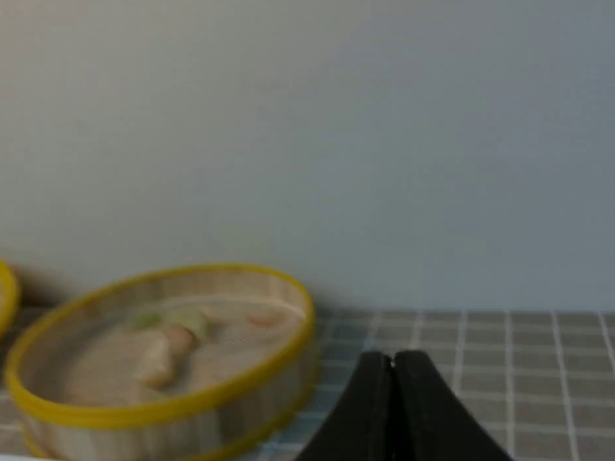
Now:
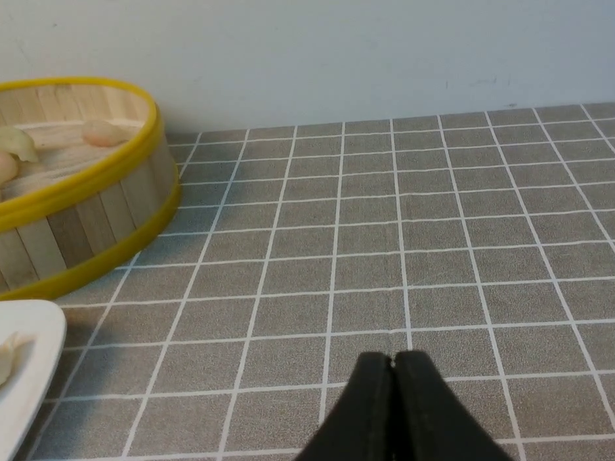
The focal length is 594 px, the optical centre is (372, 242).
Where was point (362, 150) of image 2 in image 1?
[480, 342]
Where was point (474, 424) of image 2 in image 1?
on the gripper
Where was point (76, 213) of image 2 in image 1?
[238, 403]
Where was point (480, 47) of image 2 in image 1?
[593, 255]
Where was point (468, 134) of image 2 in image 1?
[581, 335]
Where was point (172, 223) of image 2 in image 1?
[309, 403]
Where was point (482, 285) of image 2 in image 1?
out of view
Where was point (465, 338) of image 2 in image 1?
out of view
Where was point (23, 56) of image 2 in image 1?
[205, 241]
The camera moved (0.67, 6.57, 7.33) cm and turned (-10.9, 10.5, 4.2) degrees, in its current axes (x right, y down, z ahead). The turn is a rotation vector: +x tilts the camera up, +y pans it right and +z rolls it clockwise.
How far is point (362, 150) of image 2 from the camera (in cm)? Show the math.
Match in image 1: (480, 342)
Lens distortion: small
Without the rotation = (480, 342) rotated by (10.9, -10.5, -4.2) degrees = (372, 223)
Shift in y = 223 - 150 = 73 px
Pixels from centre = 223 - 242 = -19 px
Depth = (focal length · move down - pixels from centre · move ahead) / shift = (594 · 6.57 - (-19) · 7.33) / 73 = (3902.58 - (-139.27)) / 73 = 4041.85 / 73 = 55.4 cm
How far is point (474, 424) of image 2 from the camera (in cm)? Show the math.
Match in image 1: it moves with the camera, so can't triangulate
Estimated depth ≈ 8.7 cm
